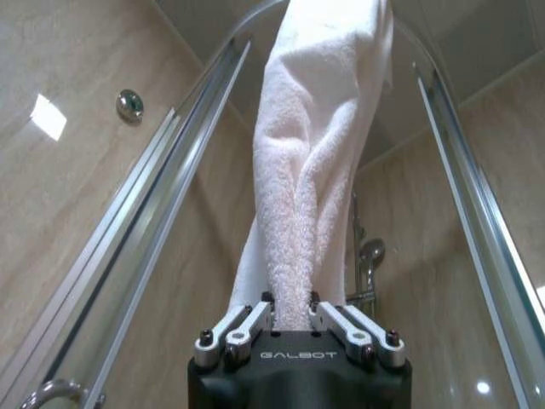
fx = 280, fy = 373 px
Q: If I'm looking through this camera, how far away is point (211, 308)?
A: around 40 inches
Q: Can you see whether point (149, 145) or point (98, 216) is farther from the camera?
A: point (149, 145)
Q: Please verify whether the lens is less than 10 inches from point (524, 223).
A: no
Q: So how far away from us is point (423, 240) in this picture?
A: around 42 inches
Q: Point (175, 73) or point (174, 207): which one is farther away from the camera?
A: point (175, 73)
